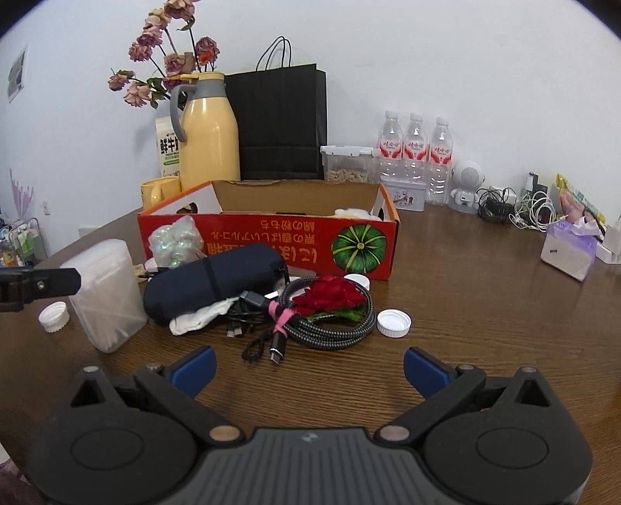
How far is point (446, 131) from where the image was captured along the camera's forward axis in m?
0.58

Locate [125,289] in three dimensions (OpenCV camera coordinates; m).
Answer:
(-0.164, 0.007, 0.217)

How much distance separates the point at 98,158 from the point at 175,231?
1052 mm

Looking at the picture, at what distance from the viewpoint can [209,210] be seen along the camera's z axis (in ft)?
1.66

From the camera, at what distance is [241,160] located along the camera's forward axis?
66.3 cm

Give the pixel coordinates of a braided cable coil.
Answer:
(330, 323)

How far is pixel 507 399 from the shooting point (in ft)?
0.21

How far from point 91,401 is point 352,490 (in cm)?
8.0

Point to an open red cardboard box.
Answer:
(272,243)

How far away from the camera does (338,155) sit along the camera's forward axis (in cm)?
58.1

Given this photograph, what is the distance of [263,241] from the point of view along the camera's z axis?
0.32 meters

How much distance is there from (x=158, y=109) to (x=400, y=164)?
786 mm

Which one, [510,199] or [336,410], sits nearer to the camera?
[336,410]

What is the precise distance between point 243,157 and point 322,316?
0.56 meters

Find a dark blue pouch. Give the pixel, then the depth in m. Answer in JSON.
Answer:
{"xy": [215, 282], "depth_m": 0.245}

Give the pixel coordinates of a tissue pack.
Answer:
[569, 249]

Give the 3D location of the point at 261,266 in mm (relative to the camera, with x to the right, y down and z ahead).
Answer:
(-46, -14, 261)

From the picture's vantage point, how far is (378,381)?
0.20m

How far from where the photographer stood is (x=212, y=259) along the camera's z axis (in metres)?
0.28

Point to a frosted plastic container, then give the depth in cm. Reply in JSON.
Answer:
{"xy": [105, 293], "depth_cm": 19.8}

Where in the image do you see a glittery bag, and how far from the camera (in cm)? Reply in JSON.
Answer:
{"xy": [177, 241], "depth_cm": 28.6}

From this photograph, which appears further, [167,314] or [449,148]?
[449,148]

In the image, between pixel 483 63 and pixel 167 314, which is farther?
pixel 483 63
